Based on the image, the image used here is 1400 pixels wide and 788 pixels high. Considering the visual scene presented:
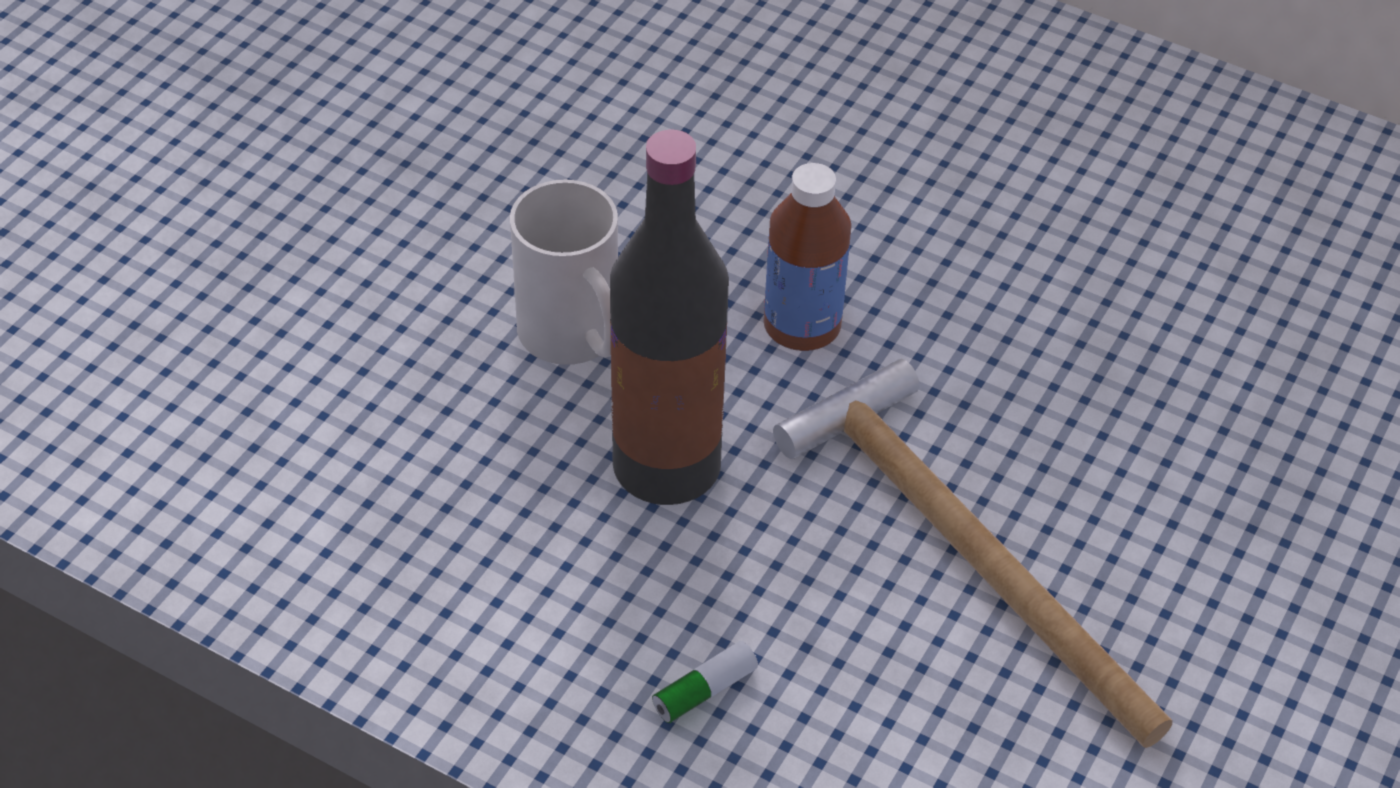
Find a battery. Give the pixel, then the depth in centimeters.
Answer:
[704, 681], 142.5 centimeters

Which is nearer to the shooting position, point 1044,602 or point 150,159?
point 1044,602

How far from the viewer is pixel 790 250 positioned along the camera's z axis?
1562 millimetres

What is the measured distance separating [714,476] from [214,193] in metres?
0.476

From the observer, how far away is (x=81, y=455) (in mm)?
1560

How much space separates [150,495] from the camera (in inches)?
60.55

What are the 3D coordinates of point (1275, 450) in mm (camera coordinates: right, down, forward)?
(407, 40, 1584)

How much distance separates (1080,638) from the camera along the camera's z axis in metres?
1.445

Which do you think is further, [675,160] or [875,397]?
[875,397]

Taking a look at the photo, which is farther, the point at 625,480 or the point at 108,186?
the point at 108,186

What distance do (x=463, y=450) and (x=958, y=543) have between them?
351 millimetres

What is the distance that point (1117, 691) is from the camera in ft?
4.664

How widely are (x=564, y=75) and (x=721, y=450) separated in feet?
1.400

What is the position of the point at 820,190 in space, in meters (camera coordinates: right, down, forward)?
(0.083, -0.140, 1.536)

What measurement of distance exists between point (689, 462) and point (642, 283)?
0.167 meters

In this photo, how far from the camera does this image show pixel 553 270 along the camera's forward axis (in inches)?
60.97

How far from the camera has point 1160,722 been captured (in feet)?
4.611

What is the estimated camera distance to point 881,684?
4.756ft

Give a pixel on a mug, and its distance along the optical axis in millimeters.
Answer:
(564,282), 1557 millimeters
